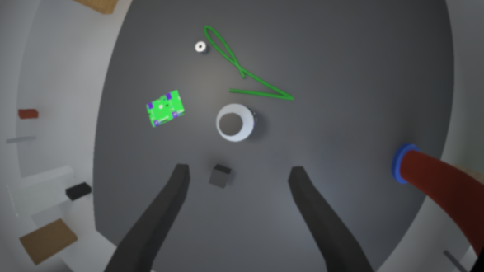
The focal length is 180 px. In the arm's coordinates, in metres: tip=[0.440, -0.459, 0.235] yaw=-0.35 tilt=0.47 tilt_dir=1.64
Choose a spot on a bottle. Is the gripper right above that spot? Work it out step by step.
Bottle: at (235, 122)
Going straight down, the gripper lands at: (256, 131)
Error right in the picture ≈ -0.023 m
Error up in the picture ≈ 0.025 m
Picture right, in the arm's axes = (cos(yaw), sin(yaw)) = (cos(-0.35), sin(-0.35)) = (0.939, -0.343)
Picture up, in the arm's axes = (-sin(yaw), cos(yaw)) = (0.343, 0.939)
Move = error right · picture right + error up · picture up = -0.023 · (0.939, -0.343) + 0.025 · (0.343, 0.939) = (-0.013, 0.031) m
Target = tip + move = (0.440, -0.459) + (-0.013, 0.031) = (0.427, -0.428) m
Distance to move = √((-0.013)² + 0.031²) = 0.034 m
Lined up (within 0.02 m)? 0.034 ≥ 0.02, so no
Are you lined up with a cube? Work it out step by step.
Cube: at (220, 175)
Going straight down, the gripper lands at: (256, 131)
Error right in the picture ≈ -0.059 m
Error up in the picture ≈ -0.081 m
Picture right, in the arm's axes = (cos(yaw), sin(yaw)) = (cos(-0.35), sin(-0.35)) = (0.939, -0.343)
Picture up, in the arm's axes = (-sin(yaw), cos(yaw)) = (0.343, 0.939)
Move = error right · picture right + error up · picture up = -0.059 · (0.939, -0.343) + (-0.081) · (0.343, 0.939) = (-0.083, -0.056) m
Target = tip + move = (0.440, -0.459) + (-0.083, -0.056) = (0.357, -0.515) m
Distance to move = √((-0.083)² + (-0.056)²) = 0.100 m
Lined up (within 0.02 m)? 0.100 ≥ 0.02, so no
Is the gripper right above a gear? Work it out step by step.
Gear: at (201, 48)
Going straight down, the gripper lands at: (256, 131)
Error right in the picture ≈ -0.108 m
Error up in the picture ≈ 0.158 m
Picture right, in the arm's axes = (cos(yaw), sin(yaw)) = (cos(-0.35), sin(-0.35)) = (0.939, -0.343)
Picture up, in the arm's axes = (-sin(yaw), cos(yaw)) = (0.343, 0.939)
Move = error right · picture right + error up · picture up = -0.108 · (0.939, -0.343) + 0.158 · (0.343, 0.939) = (-0.047, 0.185) m
Target = tip + move = (0.440, -0.459) + (-0.047, 0.185) = (0.393, -0.274) m
Distance to move = √((-0.047)² + 0.185²) = 0.191 m
Lined up (within 0.02 m)? 0.191 ≥ 0.02, so no
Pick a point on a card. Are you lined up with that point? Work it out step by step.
Card: at (165, 108)
Going straight down, the gripper lands at: (256, 131)
Error right in the picture ≈ -0.192 m
Error up in the picture ≈ 0.039 m
Picture right, in the arm's axes = (cos(yaw), sin(yaw)) = (cos(-0.35), sin(-0.35)) = (0.939, -0.343)
Picture up, in the arm's axes = (-sin(yaw), cos(yaw)) = (0.343, 0.939)
Move = error right · picture right + error up · picture up = -0.192 · (0.939, -0.343) + 0.039 · (0.343, 0.939) = (-0.167, 0.102) m
Target = tip + move = (0.440, -0.459) + (-0.167, 0.102) = (0.273, -0.357) m
Distance to move = √((-0.167)² + 0.102²) = 0.196 m
Lined up (within 0.02 m)? 0.196 ≥ 0.02, so no
